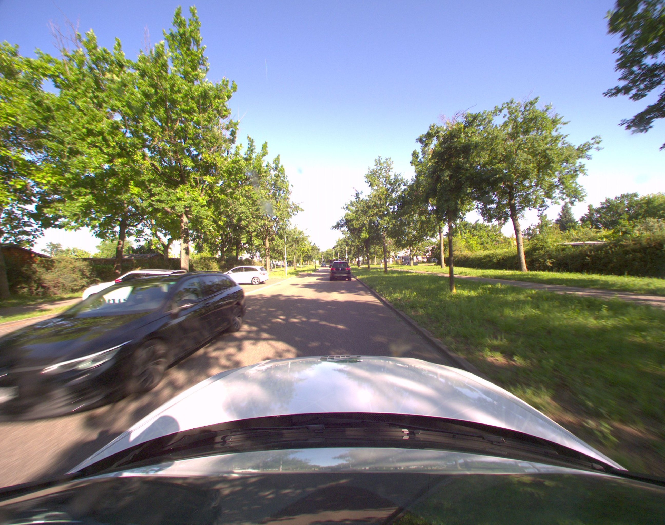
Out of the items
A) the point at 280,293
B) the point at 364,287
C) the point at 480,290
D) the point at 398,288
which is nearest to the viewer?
the point at 480,290

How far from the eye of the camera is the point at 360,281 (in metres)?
19.2

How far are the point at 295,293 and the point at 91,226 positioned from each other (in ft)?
28.2

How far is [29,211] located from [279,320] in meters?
18.8

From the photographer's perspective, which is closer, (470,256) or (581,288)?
(581,288)

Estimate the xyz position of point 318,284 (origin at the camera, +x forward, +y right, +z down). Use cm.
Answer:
(1761, -136, 165)

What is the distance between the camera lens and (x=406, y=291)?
395 inches

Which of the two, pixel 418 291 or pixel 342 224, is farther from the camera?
pixel 342 224

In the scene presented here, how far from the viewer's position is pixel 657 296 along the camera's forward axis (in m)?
6.97

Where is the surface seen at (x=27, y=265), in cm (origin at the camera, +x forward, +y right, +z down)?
(1303, -1620, 22)

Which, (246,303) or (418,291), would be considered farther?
(418,291)

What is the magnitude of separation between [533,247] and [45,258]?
34.4 m

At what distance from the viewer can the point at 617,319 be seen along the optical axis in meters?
4.69

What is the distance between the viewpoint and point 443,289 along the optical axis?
1013cm

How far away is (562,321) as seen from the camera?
15.8 feet

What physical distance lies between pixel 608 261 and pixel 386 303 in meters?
16.2

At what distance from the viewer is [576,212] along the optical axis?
68.5 meters

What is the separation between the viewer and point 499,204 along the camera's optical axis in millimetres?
15771

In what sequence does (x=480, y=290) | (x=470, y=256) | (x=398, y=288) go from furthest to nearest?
(x=470, y=256)
(x=398, y=288)
(x=480, y=290)

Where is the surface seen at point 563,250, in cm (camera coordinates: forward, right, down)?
(1997, 1812, -88)

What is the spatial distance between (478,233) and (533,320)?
184ft

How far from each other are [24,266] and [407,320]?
63.4ft

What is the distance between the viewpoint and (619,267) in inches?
569
